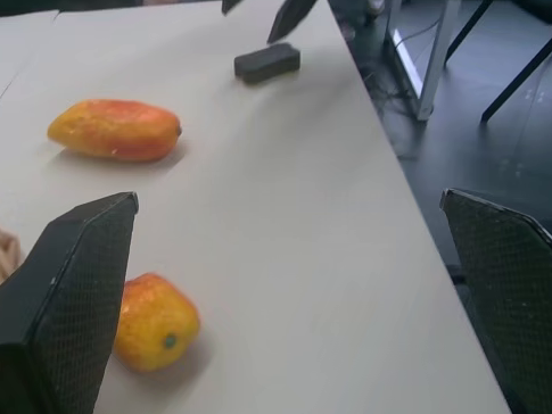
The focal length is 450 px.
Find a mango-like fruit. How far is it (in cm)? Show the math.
Position in the image: (114, 129)
Opposite edges: (55, 120), (178, 137)
Size in the image = √((178 - 55)² + (137 - 120)²) = 124 px
True size ≈ 10.2 cm
Distance = focal length · true size / size in the image = 450 · 10.2 / 124 = 37.0 cm
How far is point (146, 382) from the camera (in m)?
0.248
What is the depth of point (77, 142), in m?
0.372
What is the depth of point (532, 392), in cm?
7.1
